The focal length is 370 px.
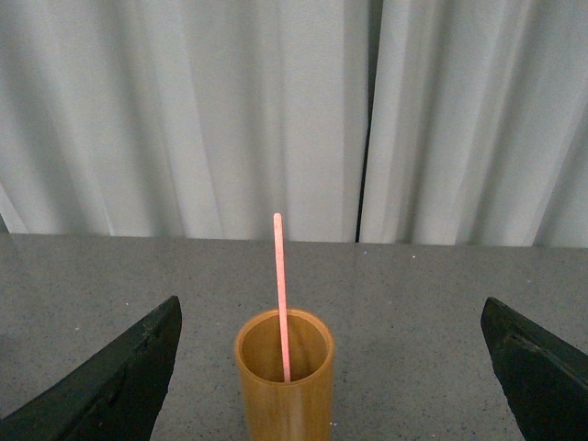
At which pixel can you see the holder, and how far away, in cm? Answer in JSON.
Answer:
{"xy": [288, 409], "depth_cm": 26.6}

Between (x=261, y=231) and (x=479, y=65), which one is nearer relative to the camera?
(x=479, y=65)

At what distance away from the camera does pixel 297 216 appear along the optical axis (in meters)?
0.639

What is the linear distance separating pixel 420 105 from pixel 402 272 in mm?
259

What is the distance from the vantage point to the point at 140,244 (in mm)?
650

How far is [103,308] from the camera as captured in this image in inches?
20.18

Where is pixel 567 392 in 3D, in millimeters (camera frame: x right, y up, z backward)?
(54, -33, -72)

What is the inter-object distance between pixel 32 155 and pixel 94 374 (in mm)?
699

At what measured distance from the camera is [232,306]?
512mm

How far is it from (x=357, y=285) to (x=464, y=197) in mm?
237

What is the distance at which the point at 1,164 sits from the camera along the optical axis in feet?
2.015

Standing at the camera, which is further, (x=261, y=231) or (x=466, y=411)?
(x=261, y=231)

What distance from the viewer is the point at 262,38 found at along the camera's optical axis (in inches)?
20.29

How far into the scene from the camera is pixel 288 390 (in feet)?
0.846

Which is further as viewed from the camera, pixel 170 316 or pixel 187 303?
pixel 187 303

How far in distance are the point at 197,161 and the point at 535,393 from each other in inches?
22.27

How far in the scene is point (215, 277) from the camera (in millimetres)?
567

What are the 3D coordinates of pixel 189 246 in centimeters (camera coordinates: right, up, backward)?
(-18.4, -3.8, -64.2)
